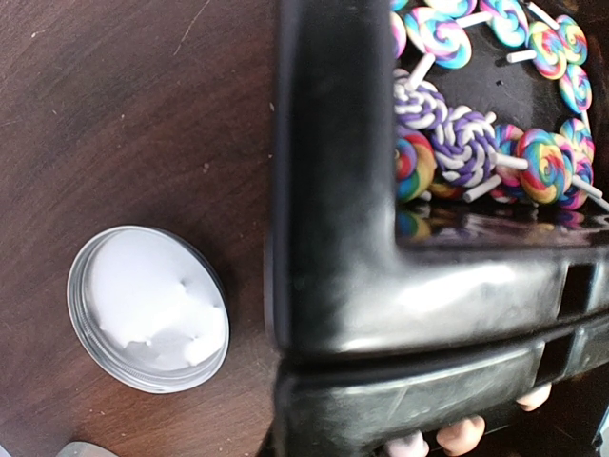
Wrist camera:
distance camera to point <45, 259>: 13.3 cm.
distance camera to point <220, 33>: 12.2 cm.
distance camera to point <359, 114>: 3.9 cm.
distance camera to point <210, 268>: 13.9 cm.
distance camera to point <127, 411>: 15.4 cm.
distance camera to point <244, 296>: 14.7 cm.
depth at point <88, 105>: 12.1 cm.
